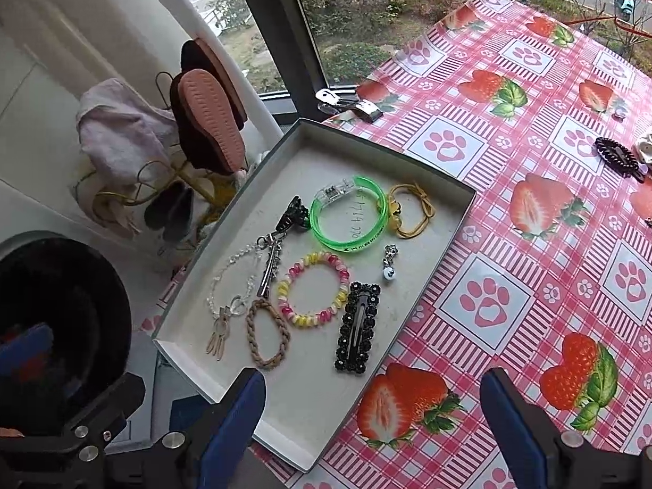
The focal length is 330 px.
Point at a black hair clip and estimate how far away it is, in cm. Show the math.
Pixel: (360, 309)
Opposite edges: (349, 371), (365, 284)
Size in the image = √((365 - 349)² + (371 - 284)²) = 88 px
Real size ≈ 7.9 cm
Depth = focal length · real size / size in the image = 330 · 7.9 / 88 = 29.6 cm
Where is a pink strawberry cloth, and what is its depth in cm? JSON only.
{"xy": [502, 98], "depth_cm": 34.1}
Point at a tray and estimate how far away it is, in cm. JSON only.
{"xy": [310, 400], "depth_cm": 28.3}
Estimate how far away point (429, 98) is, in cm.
35.4
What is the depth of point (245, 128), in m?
0.666
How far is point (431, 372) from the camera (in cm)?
28.0
